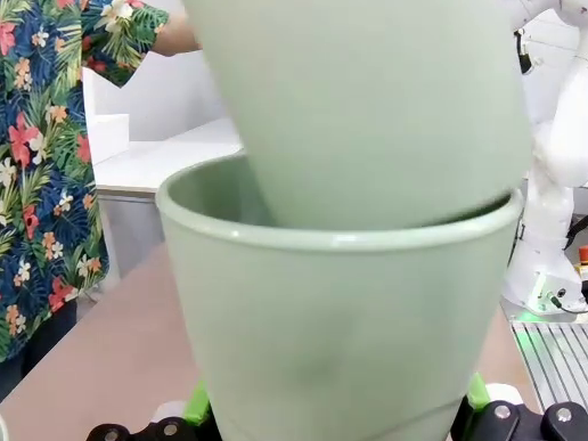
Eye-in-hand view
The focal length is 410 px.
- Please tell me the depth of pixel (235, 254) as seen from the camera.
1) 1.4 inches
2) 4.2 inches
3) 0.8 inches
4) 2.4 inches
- 4
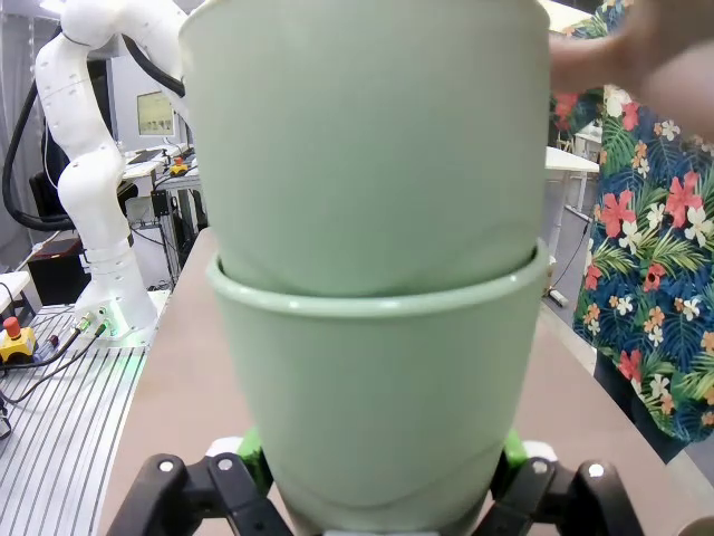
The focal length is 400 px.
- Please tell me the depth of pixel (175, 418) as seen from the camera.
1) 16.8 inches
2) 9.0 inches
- 1
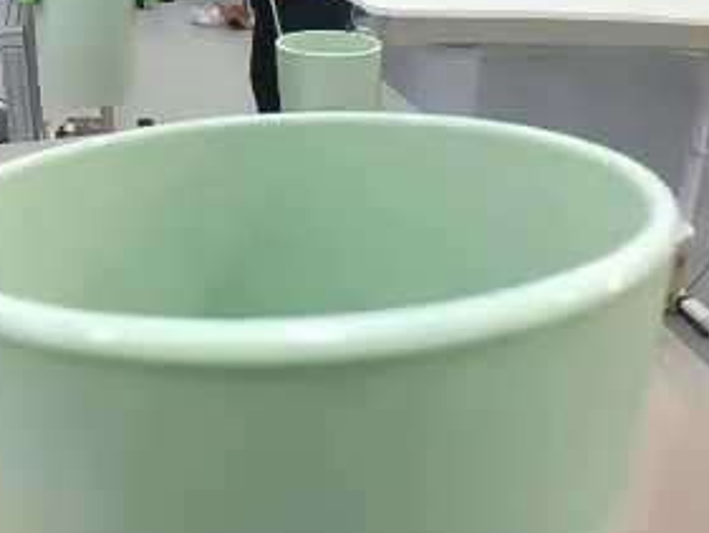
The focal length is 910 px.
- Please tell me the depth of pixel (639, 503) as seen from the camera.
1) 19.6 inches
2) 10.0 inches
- 1
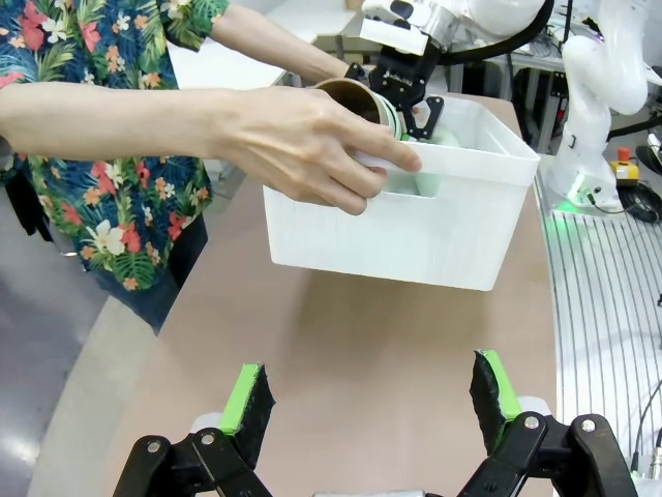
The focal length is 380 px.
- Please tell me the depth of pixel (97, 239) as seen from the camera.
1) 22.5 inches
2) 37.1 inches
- 1
